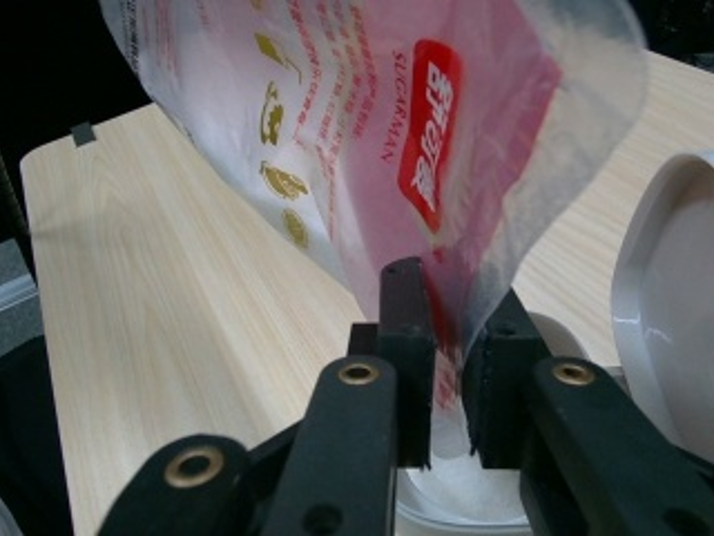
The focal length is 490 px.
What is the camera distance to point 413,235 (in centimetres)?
9.6

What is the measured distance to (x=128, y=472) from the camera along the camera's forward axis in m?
0.274

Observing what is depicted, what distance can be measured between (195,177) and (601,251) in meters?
0.349

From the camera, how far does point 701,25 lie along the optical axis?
146.3 cm

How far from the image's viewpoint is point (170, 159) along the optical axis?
483 mm

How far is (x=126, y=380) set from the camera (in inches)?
12.43

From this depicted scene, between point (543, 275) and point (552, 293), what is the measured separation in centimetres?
1.6

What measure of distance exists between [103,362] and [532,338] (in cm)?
32.2

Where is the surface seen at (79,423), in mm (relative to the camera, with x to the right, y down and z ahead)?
(-165, 92, 301)

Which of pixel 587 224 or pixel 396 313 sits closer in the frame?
pixel 396 313

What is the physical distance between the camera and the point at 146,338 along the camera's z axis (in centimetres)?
33.6

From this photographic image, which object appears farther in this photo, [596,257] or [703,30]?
[703,30]

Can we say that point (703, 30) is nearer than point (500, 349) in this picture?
No

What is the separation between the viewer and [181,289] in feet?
1.187

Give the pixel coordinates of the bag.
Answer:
(393, 144)

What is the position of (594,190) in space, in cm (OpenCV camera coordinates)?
(18.0, -5.9, 35.4)

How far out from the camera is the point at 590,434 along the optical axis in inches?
2.19

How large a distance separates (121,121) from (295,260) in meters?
0.329
